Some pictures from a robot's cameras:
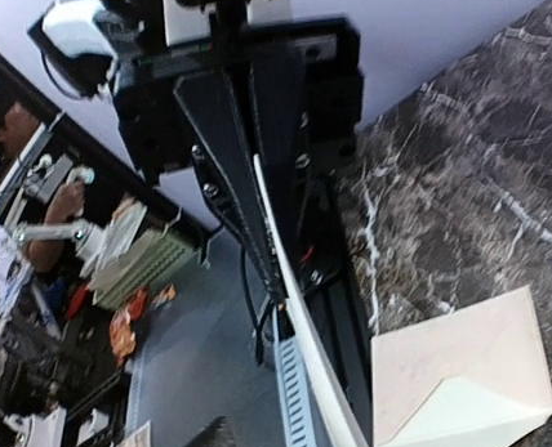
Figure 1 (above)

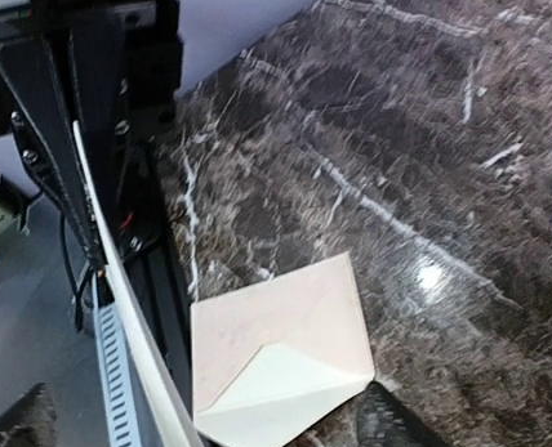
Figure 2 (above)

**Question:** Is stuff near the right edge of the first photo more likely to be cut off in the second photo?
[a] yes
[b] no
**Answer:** b

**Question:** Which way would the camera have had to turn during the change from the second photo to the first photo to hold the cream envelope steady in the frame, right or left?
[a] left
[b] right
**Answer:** b

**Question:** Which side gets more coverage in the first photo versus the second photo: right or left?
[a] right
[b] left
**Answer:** b

